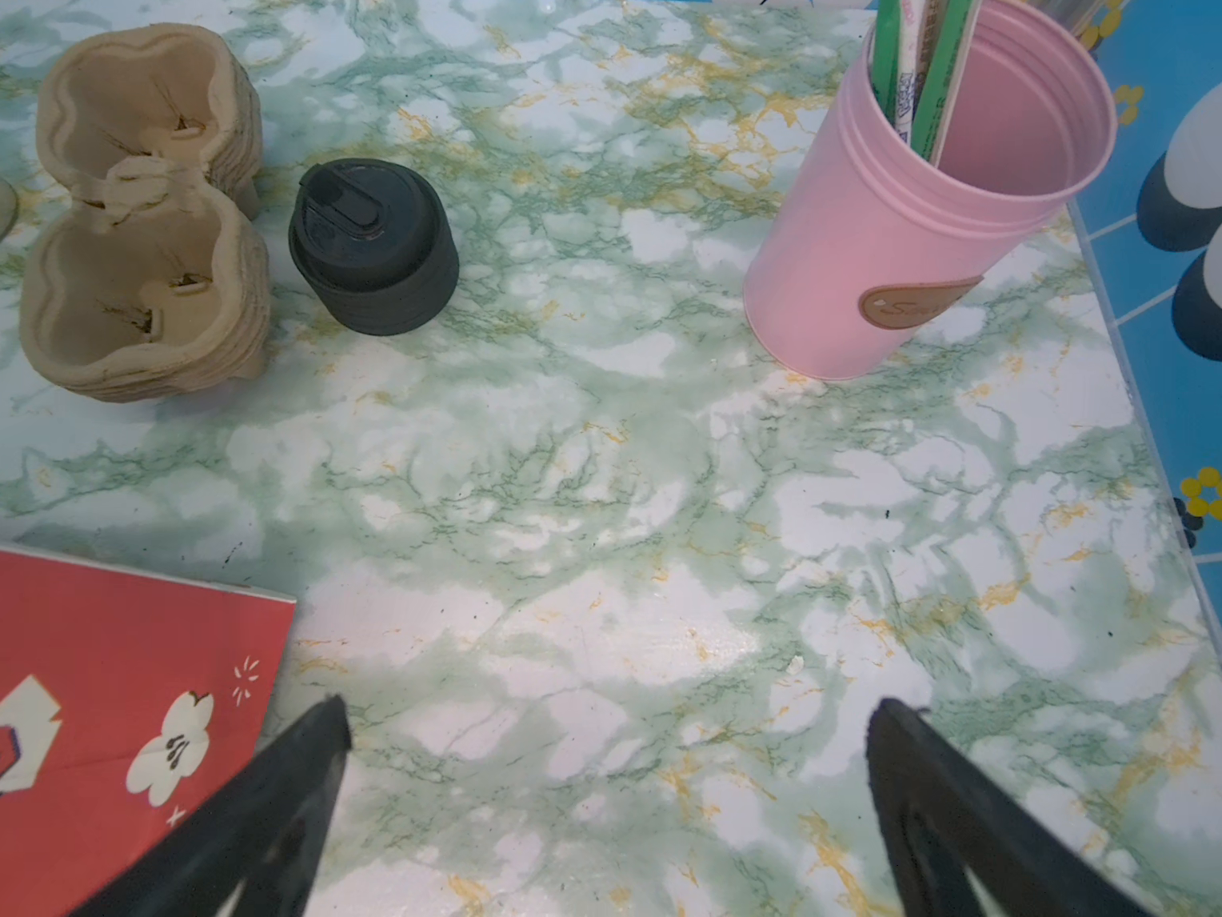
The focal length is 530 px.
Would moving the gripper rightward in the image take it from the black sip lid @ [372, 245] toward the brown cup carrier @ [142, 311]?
No
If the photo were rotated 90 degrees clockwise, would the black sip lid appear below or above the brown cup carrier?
Below
